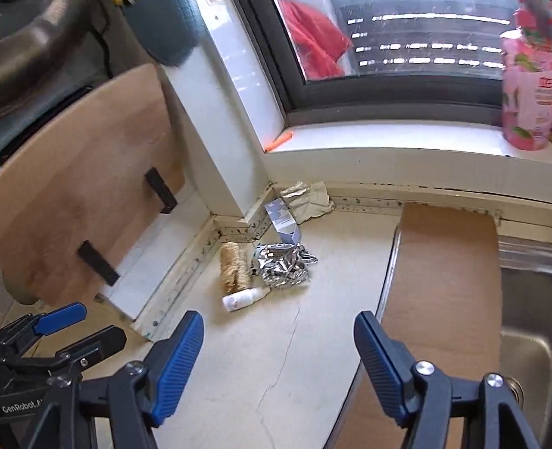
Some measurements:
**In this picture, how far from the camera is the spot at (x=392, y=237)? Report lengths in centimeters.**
38.9 centimeters

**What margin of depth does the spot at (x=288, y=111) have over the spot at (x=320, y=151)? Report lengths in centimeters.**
10.6 centimeters

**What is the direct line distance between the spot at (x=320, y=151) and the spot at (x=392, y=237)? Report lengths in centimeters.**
18.7 centimeters

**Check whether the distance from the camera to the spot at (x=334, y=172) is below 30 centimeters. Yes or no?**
No

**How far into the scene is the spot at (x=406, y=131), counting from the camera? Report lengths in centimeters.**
39.1 centimeters

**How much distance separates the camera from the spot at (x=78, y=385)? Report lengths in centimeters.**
5.9 centimeters

